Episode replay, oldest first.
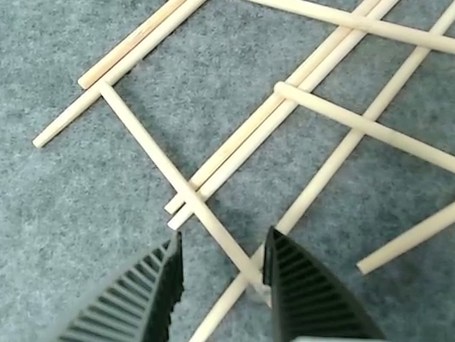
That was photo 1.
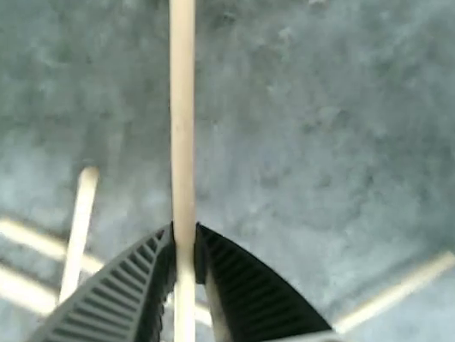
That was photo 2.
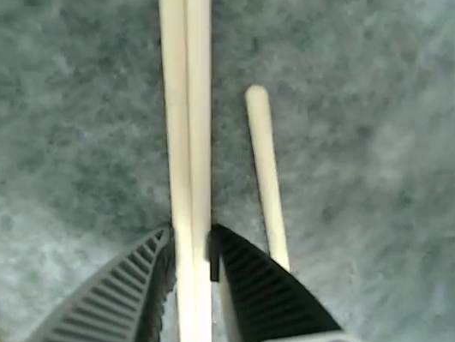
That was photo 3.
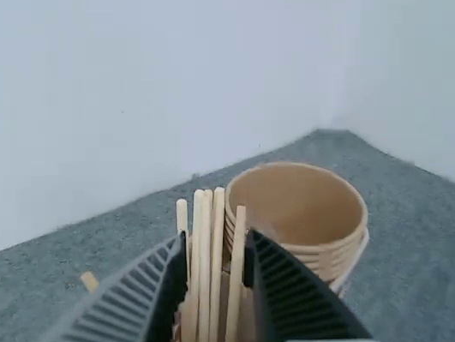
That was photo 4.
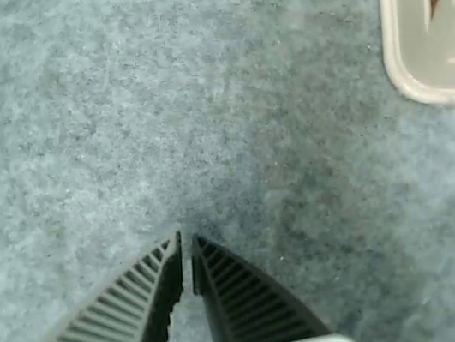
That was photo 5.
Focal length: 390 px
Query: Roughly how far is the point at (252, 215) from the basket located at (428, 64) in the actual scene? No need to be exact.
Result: My estimate is 7 centimetres.
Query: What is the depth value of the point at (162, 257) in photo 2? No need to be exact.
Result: Looks like 11 centimetres.
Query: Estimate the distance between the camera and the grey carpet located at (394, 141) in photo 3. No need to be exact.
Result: The depth is 14 centimetres.
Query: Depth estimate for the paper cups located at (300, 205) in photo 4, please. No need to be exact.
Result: The camera is 26 centimetres from the paper cups located at (300, 205) in photo 4.
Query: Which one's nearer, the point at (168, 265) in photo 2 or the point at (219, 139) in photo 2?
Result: The point at (168, 265) in photo 2 is nearer the lens.
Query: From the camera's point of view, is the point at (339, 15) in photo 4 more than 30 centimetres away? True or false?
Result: true
